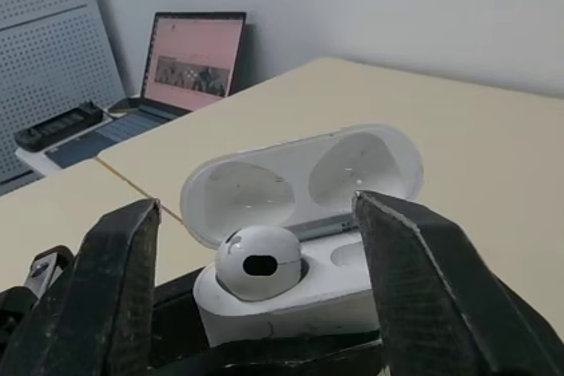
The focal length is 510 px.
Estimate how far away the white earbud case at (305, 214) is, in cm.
11.3
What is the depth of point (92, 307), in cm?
6.5
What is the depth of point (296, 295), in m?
0.102
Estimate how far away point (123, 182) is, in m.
0.593
